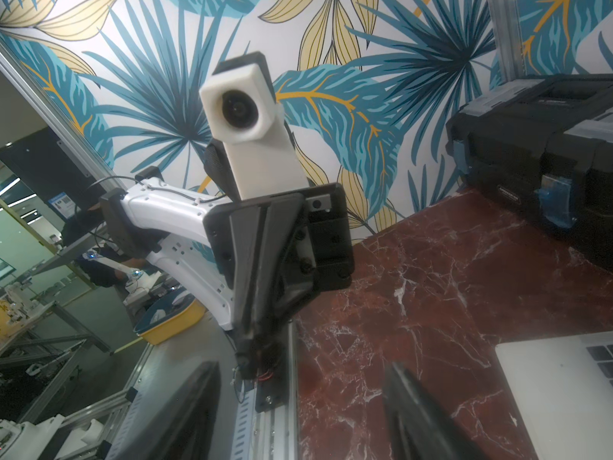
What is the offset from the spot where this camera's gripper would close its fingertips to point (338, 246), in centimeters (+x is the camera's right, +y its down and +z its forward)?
(2.4, -3.9, 8.9)

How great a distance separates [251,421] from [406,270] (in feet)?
1.398

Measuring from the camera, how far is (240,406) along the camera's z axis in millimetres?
534

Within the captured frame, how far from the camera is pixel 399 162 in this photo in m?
0.728

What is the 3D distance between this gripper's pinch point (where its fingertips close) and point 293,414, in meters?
0.453

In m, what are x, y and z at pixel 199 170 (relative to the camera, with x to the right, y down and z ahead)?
(-0.297, -0.154, 0.702)

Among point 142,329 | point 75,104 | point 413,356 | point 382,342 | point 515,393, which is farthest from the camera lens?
point 142,329

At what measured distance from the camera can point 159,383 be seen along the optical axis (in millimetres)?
723

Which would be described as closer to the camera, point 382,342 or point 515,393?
point 515,393

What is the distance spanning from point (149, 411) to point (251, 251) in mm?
771

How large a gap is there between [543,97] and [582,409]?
1.539 feet

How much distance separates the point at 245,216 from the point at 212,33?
23.62 inches

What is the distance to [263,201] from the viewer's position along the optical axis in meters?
0.168

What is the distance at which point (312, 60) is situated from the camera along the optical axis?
1.984ft

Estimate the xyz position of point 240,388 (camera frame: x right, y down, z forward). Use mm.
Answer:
(-145, 325, 567)

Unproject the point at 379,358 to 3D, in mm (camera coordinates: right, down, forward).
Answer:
(130, 214, 466)

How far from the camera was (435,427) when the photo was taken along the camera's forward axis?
0.066 m

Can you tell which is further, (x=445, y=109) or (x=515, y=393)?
(x=445, y=109)

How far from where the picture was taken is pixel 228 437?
494 millimetres

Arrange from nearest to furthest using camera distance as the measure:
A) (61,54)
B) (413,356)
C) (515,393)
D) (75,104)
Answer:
1. (515,393)
2. (413,356)
3. (61,54)
4. (75,104)

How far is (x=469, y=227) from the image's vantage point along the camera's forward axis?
58.9cm

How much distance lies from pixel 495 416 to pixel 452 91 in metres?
0.645

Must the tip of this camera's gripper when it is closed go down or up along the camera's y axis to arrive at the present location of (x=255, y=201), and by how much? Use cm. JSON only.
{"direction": "up", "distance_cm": 6.7}

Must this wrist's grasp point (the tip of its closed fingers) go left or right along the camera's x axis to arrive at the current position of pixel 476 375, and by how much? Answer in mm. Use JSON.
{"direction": "right", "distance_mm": 244}

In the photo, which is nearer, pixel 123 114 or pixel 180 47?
pixel 180 47

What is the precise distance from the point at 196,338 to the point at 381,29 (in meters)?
0.930

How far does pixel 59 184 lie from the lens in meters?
0.709
